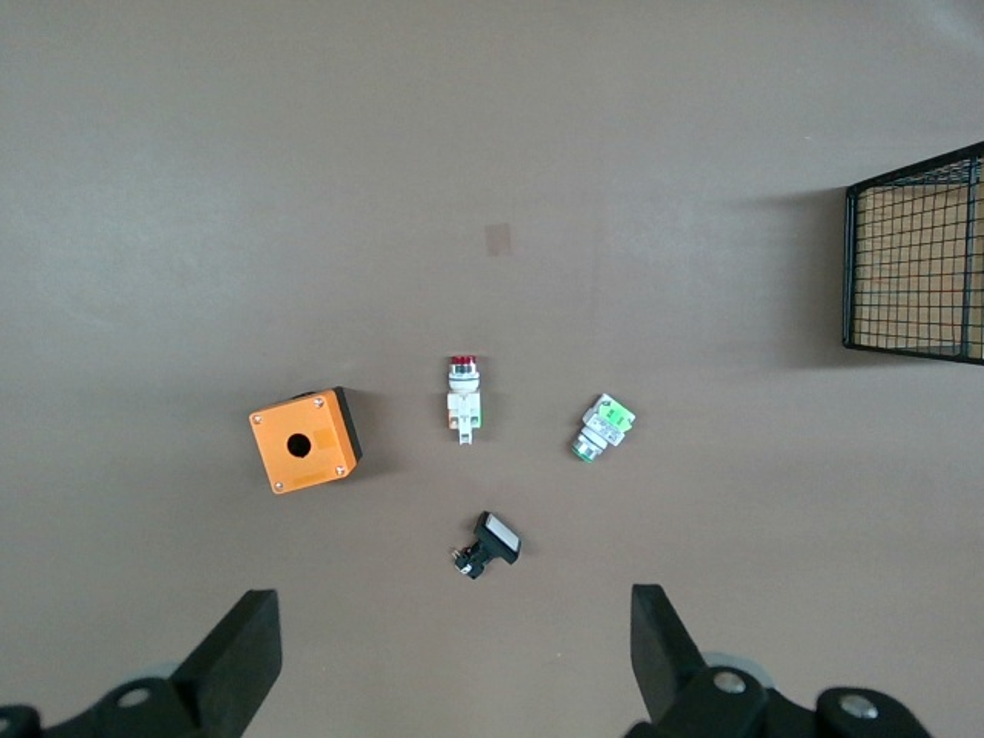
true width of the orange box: 84 millimetres
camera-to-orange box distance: 531 millimetres
